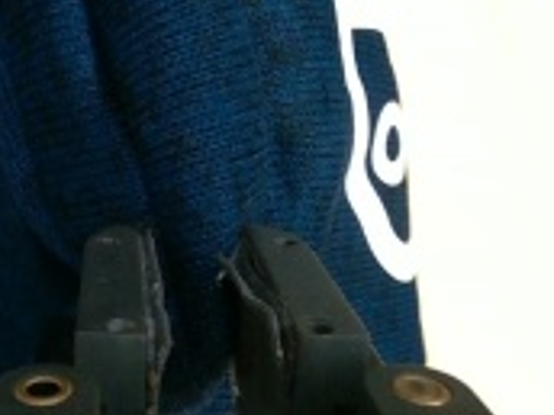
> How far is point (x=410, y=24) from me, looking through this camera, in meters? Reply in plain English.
From the viewpoint of this photo, point (x=410, y=24) is 0.254 m away.
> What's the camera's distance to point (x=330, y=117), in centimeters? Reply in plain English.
The distance from the camera to point (x=330, y=117) is 15.4 cm.
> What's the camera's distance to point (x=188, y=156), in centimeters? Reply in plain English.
From the lens, point (x=188, y=156) is about 11.1 cm away.
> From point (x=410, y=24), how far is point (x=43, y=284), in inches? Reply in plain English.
From point (x=410, y=24) to point (x=43, y=284) it is 6.3 in.
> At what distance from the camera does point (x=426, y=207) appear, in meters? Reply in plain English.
From where the picture was taken, point (x=426, y=207) is about 0.241 m away.
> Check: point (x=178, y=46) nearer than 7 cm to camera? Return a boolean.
False
